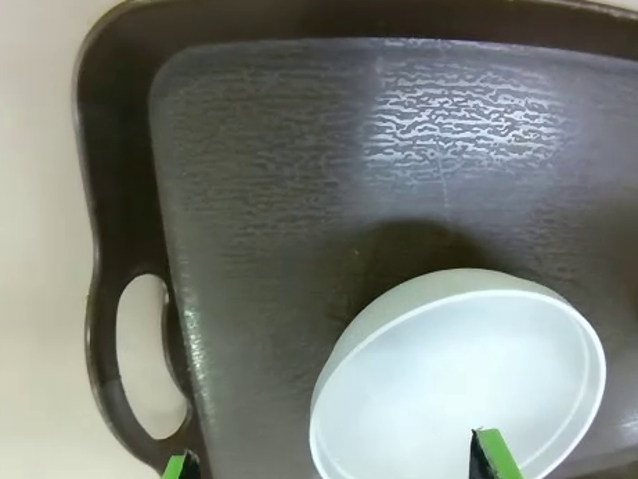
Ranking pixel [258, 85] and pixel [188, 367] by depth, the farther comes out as pixel [188, 367].
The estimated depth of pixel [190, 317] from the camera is 19.9 centimeters.
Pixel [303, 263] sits 19.8 centimeters from the camera.
